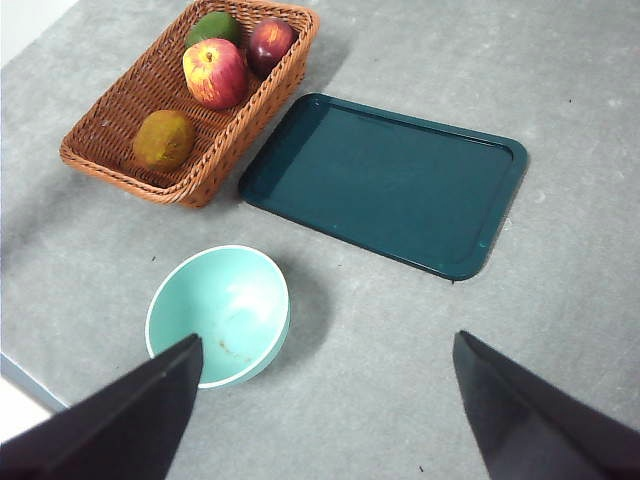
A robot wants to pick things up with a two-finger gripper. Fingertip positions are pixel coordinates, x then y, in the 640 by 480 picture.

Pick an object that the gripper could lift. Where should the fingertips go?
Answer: [[244, 292], [271, 243]]

